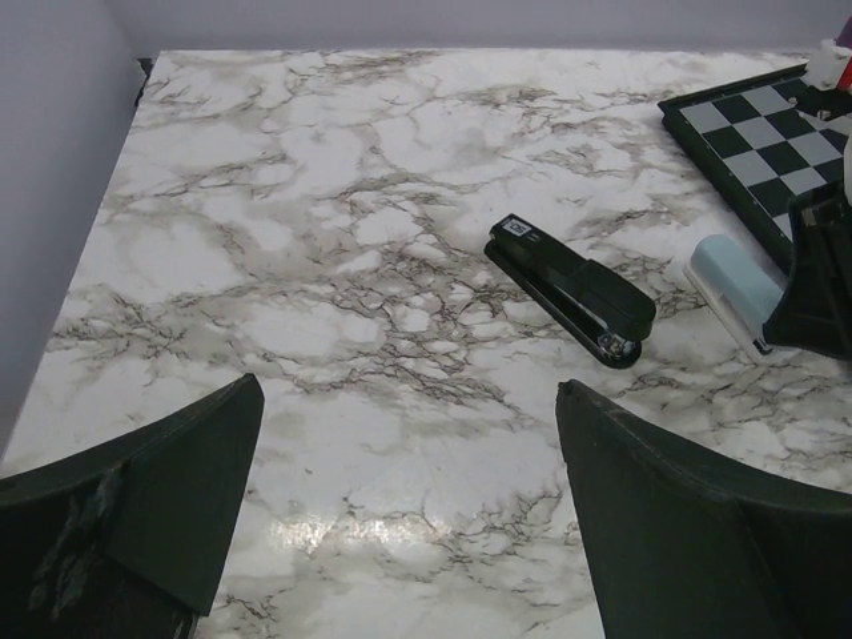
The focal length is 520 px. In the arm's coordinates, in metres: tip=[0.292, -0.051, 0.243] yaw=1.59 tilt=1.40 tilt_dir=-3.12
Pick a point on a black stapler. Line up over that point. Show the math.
Black stapler: pixel (599, 306)
Where the gripper would land: (417, 525)
Gap right in the picture ≈ 0.129 m
Gap up in the picture ≈ 0.140 m
Picture right, in the arm's axes = (cos(yaw), sin(yaw)) = (cos(1.59), sin(1.59)) = (-0.019, 1.000)
Picture up, in the arm's axes = (-sin(yaw), cos(yaw)) = (-1.000, -0.019)
Move = gap right * picture right + gap up * picture up = 0.129 * (-0.019, 1.000) + 0.140 * (-1.000, -0.019) = (-0.142, 0.126) m
Goal = tip + move = (0.292, -0.051) + (-0.142, 0.126) = (0.150, 0.075) m
Distance to move = sqrt((-0.142)^2 + 0.126^2) = 0.190 m
Lined up before moving (within 0.02 m)? 0.190 >= 0.02, so no
